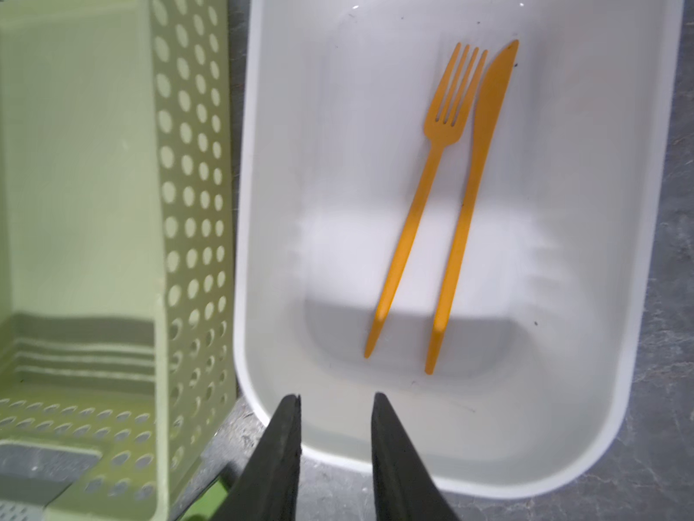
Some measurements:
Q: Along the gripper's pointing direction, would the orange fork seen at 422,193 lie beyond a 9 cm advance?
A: Yes.
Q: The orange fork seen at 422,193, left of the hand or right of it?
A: Right.
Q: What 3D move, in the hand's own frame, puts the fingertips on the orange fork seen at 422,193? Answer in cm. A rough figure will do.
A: Right 5 cm; up 4 cm; forward 11 cm.
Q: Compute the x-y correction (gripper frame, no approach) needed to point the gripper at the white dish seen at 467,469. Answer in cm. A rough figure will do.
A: Right 6 cm; down 5 cm.
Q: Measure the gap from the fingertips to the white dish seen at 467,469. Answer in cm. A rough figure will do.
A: About 8 cm.
